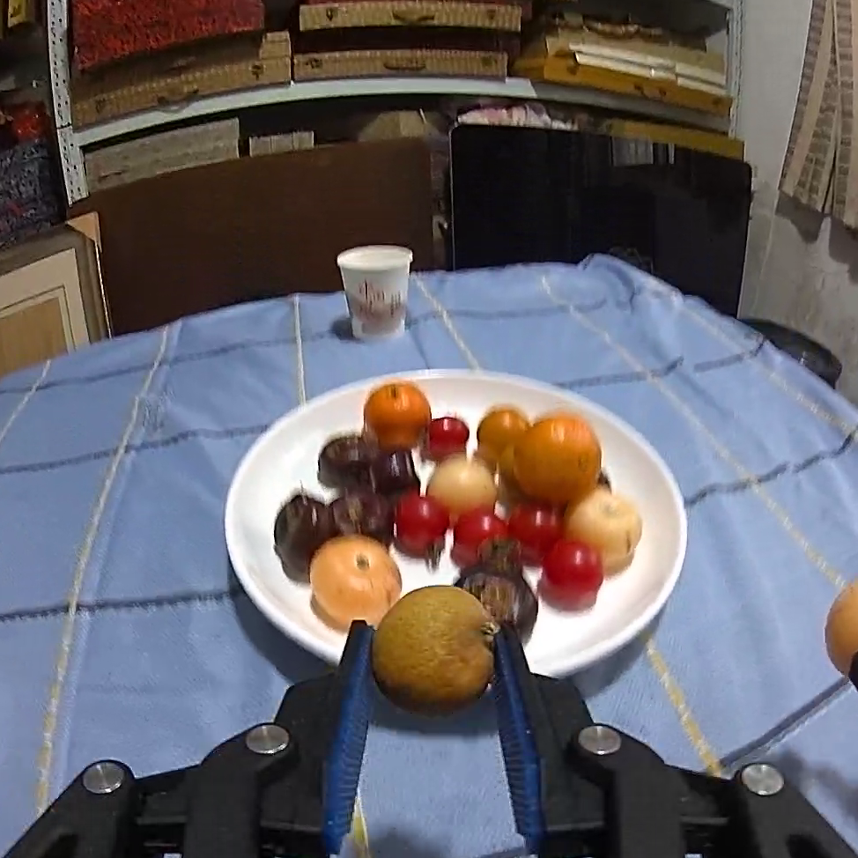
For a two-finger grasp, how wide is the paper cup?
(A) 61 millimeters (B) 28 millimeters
A
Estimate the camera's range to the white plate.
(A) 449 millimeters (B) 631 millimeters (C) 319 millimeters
C
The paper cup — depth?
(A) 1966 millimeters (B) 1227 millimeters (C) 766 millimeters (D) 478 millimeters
D
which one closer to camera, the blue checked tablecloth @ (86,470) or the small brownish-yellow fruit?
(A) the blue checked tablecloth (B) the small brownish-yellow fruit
B
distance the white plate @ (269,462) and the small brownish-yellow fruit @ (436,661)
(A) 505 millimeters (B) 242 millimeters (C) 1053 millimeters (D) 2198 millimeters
B
